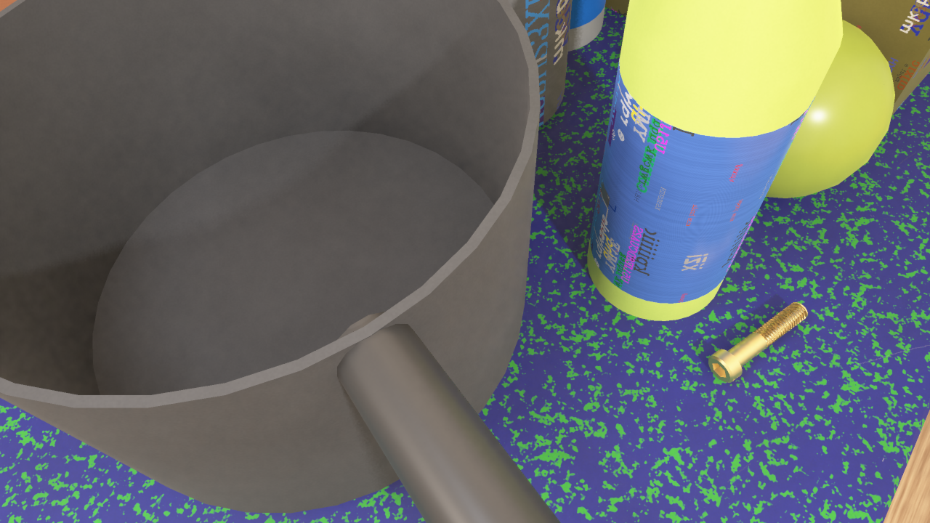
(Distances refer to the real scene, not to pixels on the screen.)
Input: How much is the distance from the point at (46, 27) to the point at (289, 62)?
Output: 0.097 m
Input: Tell me: the point at (372, 320) or the bolt at (755, 343), which is nearer the camera?
Output: The point at (372, 320)
Input: Which sits in front relative to the camera, the point at (289, 62) or the point at (213, 492)?
Output: The point at (213, 492)
Input: What's the camera depth reading for the point at (46, 27)?
Output: 0.249 m
Input: Is the point at (209, 132) further back in the scene than the point at (894, 486)? Write 1 for yes and 0 for no.
Output: 1
Input: How far from the bolt at (755, 343) is the point at (894, 486)?
Output: 0.067 m
Input: what depth is the point at (651, 306) at
Output: 0.273 m
Input: Distance between the point at (213, 492) and the point at (209, 132) please
Output: 0.180 m
